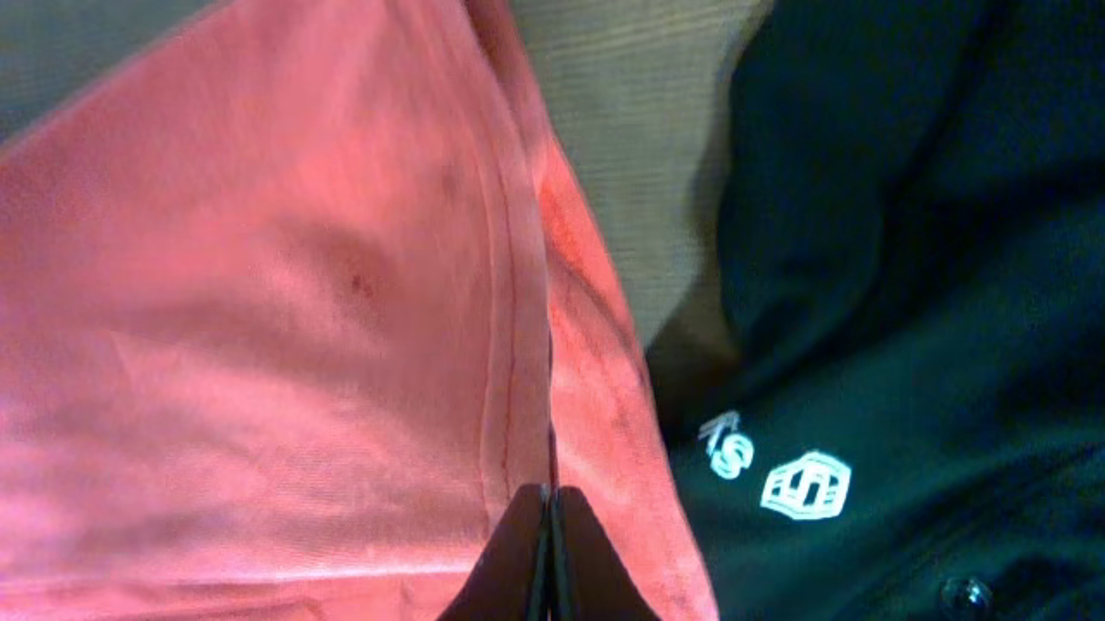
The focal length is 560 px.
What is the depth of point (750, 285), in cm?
14.6
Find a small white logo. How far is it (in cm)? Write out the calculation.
Location: (807, 482)
Opposite edges: (770, 473), (844, 498)
Apparent size = √((844 − 770)² + (498 − 473)²) = 78 px
True size ≈ 2.2 cm
Distance = focal length × true size / apparent size = 560 × 2.2 / 78 = 15.8 cm
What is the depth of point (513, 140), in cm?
16.8
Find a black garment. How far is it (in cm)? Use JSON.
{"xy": [910, 225], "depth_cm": 14.3}
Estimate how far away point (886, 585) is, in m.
0.16
